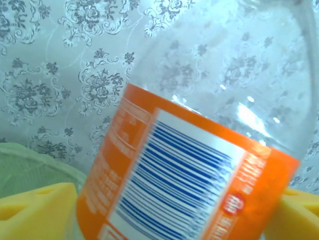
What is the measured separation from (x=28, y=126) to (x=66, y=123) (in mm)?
47

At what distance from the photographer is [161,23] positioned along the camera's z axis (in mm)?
212

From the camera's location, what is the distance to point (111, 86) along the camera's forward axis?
9.45 inches

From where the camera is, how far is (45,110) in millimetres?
242

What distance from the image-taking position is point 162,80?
0.805 ft

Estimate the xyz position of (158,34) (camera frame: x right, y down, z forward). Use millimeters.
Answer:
(-4, -96, 217)

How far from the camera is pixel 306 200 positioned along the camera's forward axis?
0.232ft

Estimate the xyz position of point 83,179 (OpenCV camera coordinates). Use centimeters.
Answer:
(-8.8, 6.6, 21.7)

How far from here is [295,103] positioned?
0.296m

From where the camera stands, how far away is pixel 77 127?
10.30 inches

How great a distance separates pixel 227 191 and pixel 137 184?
0.104 ft

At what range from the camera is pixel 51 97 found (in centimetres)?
23.6

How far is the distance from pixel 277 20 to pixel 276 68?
2.37 inches

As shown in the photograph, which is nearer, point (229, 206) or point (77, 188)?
point (229, 206)

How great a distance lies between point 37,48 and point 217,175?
22.6 cm

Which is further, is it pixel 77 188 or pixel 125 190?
pixel 77 188

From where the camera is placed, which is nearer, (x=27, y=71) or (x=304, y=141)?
(x=27, y=71)
